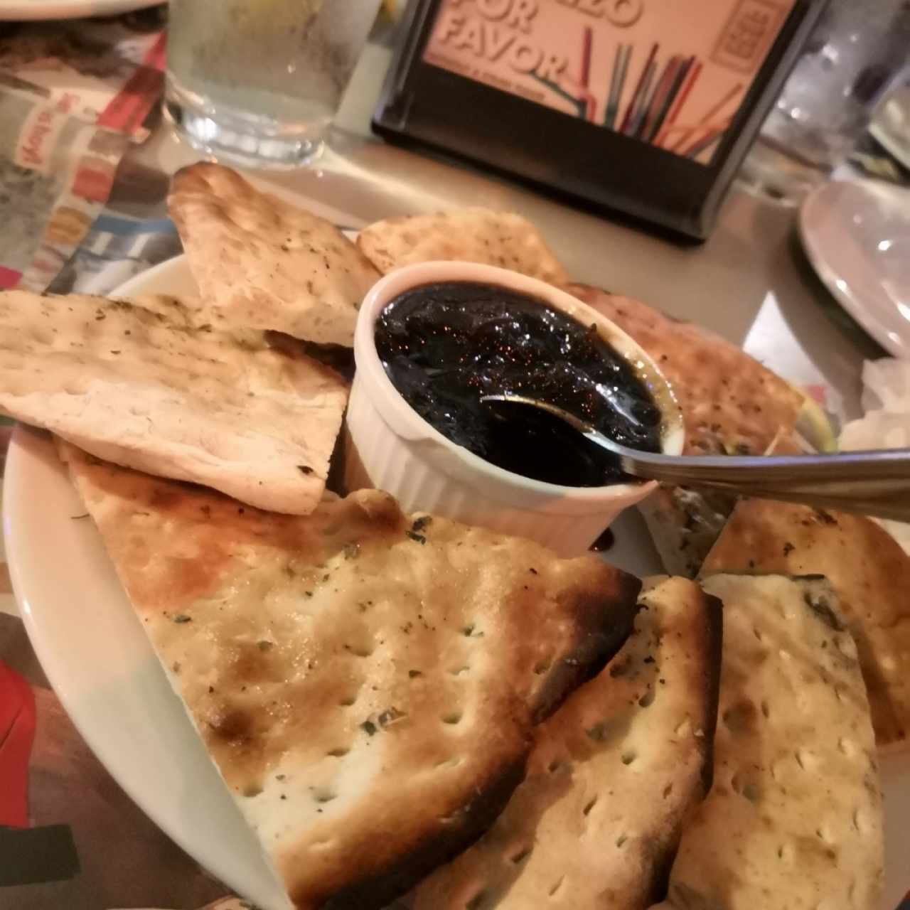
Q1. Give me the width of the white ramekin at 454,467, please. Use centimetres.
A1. 6.9 centimetres

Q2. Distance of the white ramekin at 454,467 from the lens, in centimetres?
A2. 30.5 centimetres

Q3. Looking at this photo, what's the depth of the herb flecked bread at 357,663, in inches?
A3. 10.7 inches

